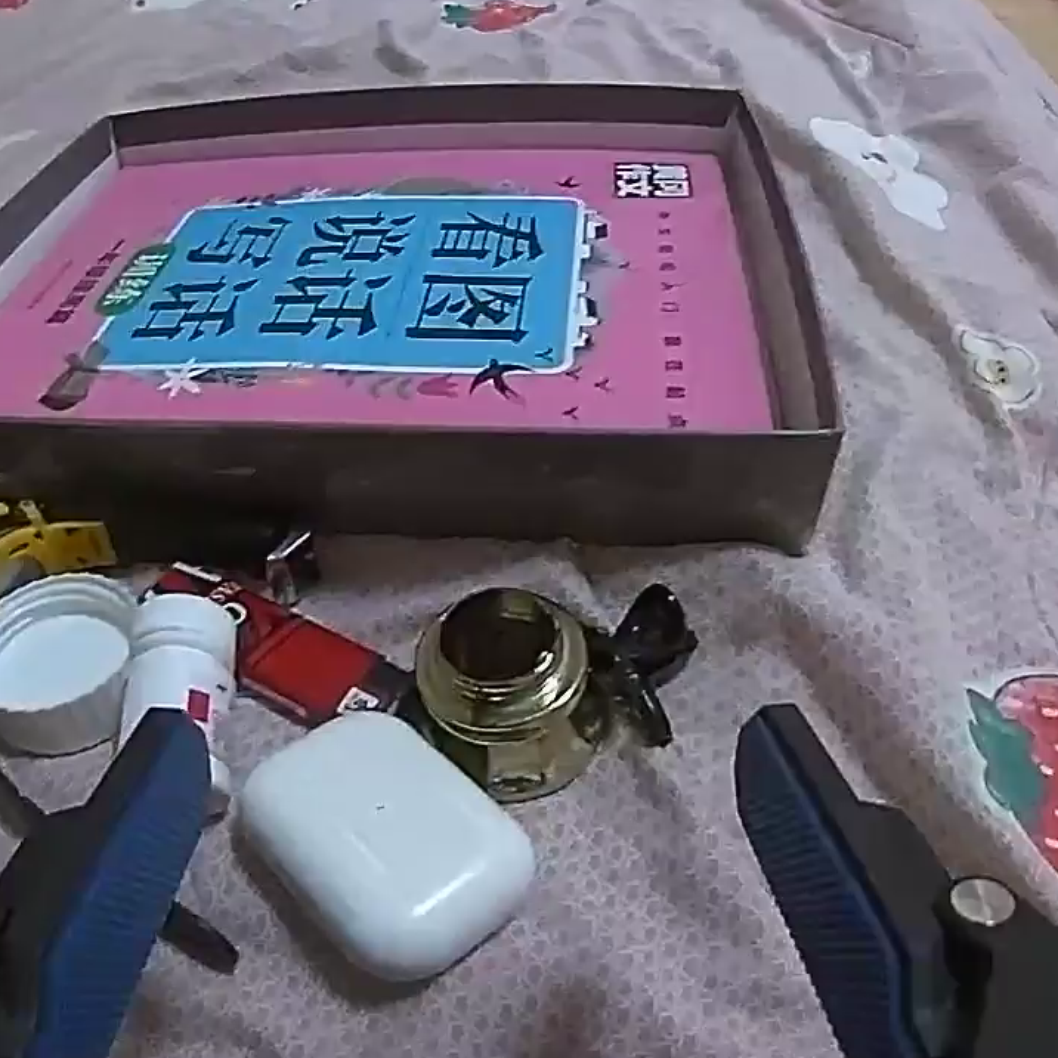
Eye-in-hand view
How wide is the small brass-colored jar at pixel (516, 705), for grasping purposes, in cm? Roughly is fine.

4 cm

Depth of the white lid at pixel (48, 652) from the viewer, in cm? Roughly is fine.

22 cm

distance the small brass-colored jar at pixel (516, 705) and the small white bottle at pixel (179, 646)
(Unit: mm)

77 mm

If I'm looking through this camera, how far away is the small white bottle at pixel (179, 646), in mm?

195 mm

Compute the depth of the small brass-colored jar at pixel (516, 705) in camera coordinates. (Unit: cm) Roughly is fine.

18 cm

